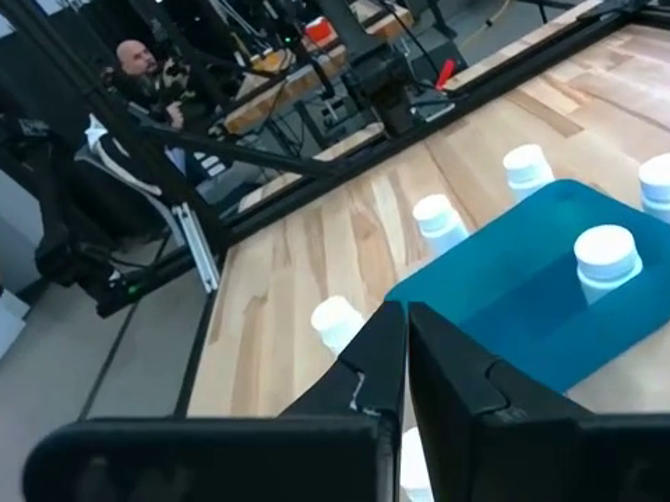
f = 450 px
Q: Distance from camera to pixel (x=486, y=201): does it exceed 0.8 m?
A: no
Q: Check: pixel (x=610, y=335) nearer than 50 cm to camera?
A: yes
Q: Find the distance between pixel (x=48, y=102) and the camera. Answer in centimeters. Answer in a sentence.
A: From the lens, pixel (x=48, y=102) is about 330.6 cm away.
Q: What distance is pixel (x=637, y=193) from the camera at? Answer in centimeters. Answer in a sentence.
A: The camera sees pixel (x=637, y=193) at a depth of 39.2 cm.
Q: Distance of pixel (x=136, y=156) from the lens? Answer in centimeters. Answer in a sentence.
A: In this image, the depth of pixel (x=136, y=156) is roughly 70.8 cm.
